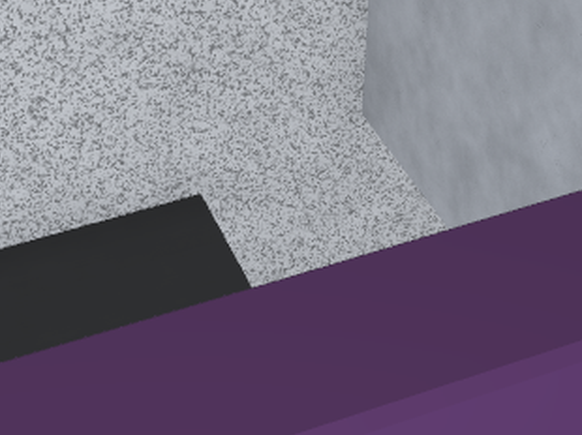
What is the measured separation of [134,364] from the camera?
0.156 meters

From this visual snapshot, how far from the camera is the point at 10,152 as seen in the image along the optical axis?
1.197m

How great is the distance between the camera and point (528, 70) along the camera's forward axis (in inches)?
38.85

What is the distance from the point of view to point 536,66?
0.974m

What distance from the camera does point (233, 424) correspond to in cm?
14.9

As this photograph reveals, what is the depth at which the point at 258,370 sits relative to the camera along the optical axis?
156mm
